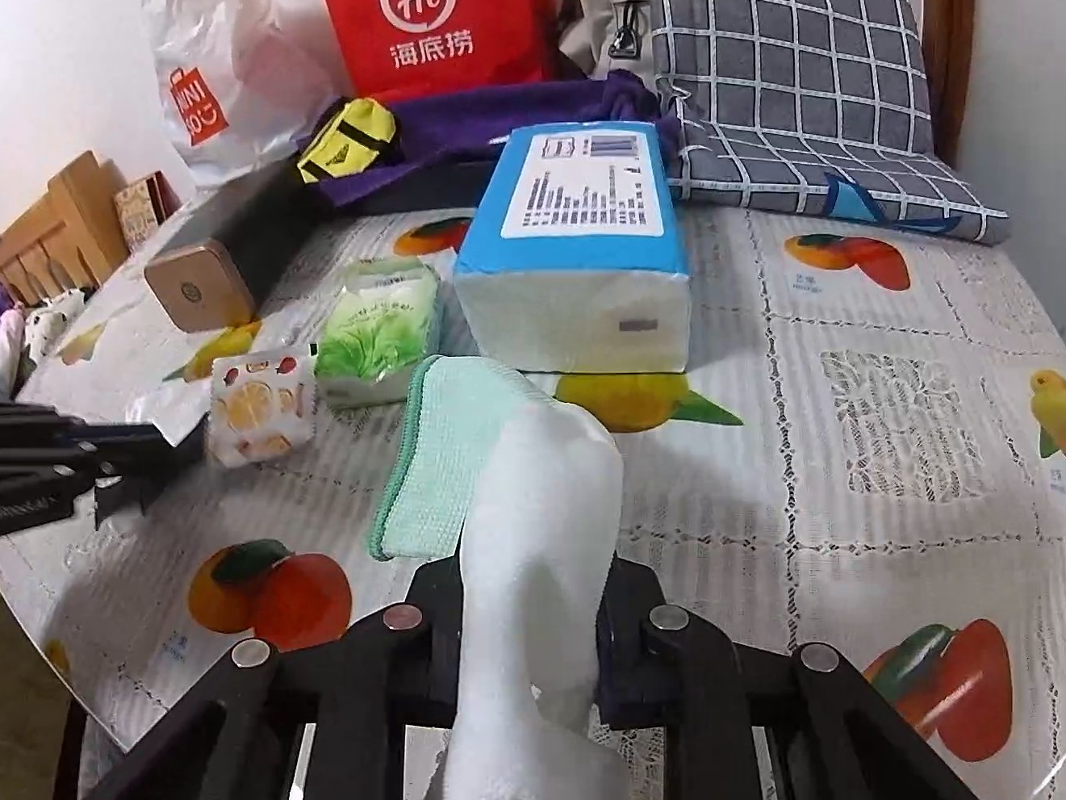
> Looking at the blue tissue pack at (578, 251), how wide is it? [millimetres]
Around 86 mm.
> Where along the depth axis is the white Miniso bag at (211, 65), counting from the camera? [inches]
Around 14.4 in.
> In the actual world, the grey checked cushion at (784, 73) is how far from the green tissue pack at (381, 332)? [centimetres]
Around 38.7 cm.
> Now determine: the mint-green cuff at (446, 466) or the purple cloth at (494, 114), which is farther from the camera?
The purple cloth.
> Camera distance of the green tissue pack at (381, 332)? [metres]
Around 0.217 m.
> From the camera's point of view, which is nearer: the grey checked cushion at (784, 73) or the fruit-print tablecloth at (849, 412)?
The fruit-print tablecloth.
